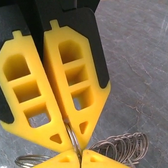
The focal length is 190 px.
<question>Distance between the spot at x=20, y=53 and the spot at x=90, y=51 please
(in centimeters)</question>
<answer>3.3 cm</answer>
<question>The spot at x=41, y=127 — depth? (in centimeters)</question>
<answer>8.8 cm</answer>
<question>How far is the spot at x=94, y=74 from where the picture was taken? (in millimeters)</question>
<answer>97 mm</answer>
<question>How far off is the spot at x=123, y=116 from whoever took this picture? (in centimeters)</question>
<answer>32.0 cm</answer>
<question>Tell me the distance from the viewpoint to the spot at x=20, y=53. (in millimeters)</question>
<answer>84 mm</answer>
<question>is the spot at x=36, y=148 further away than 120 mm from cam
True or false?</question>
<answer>true</answer>
